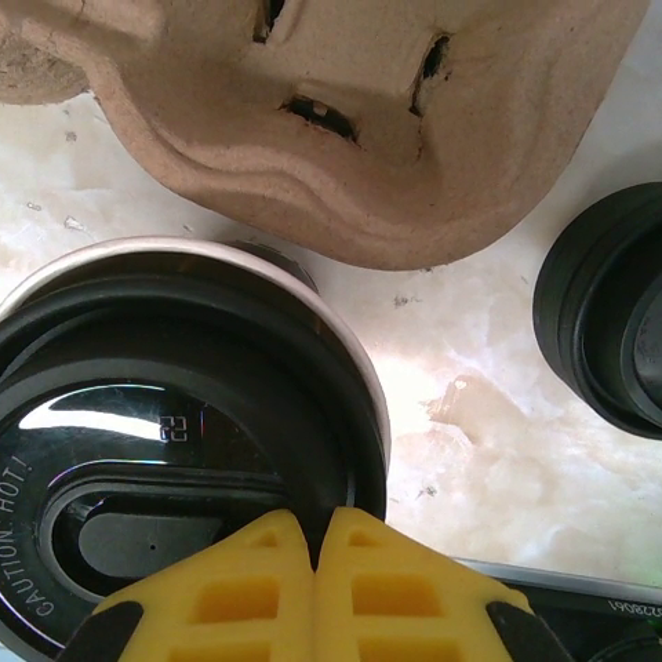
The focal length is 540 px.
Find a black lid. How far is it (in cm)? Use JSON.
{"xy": [646, 293], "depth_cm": 16.4}
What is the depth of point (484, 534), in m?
0.24
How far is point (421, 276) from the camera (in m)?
0.21
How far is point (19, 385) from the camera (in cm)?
8.8
